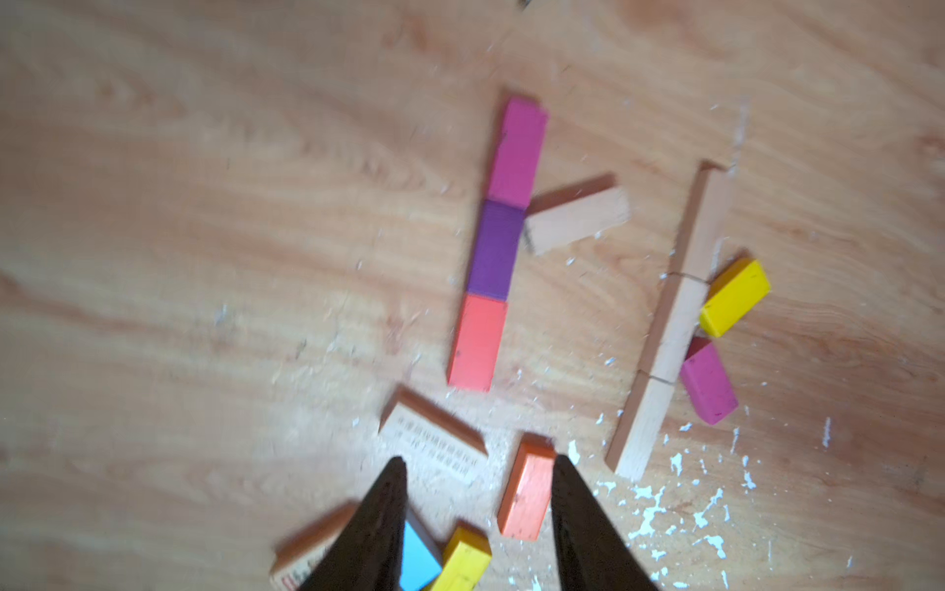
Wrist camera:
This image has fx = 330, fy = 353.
1. Suppose the camera faces due south. Is the magenta block near x=707, y=383 on the east or west side of the red block near x=479, y=343?
west
2. Suppose a bug flipped the camera feed horizontally. Would the magenta block near x=707, y=383 then show up to the right or left of the red block near x=479, y=343?
left
